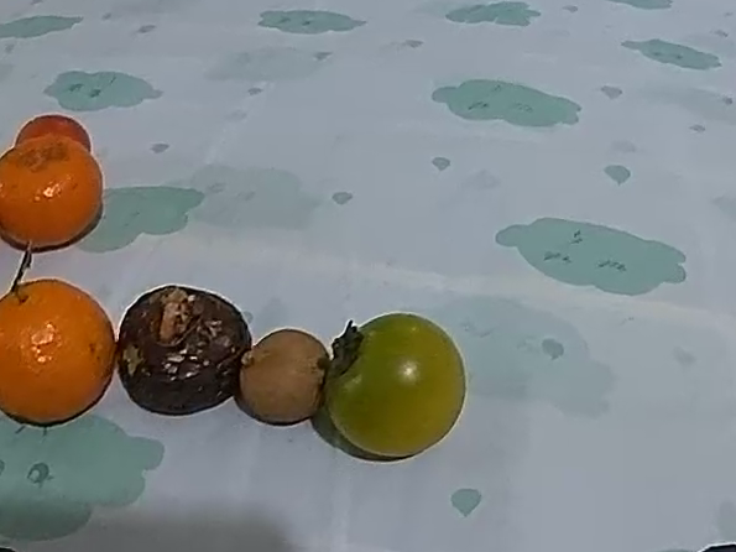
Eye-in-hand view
<question>If the green tomato seen at (397,388) marks the destination, how far should the dark round fruit seen at (183,343) travel left/right, up/down and forward/back as the camera sees it?</question>
<answer>right: 5.6 centimeters, down: 1.0 centimeters, back: 1.8 centimeters</answer>
<question>I need to know whether the green tomato seen at (397,388) is too wide for fingers that open to 5.7 centimeters. Is it? Reply YES or NO.</question>
<answer>NO</answer>
<question>Is the dark round fruit seen at (183,343) less than 7 centimeters in width? Reply YES or NO.</question>
<answer>YES</answer>
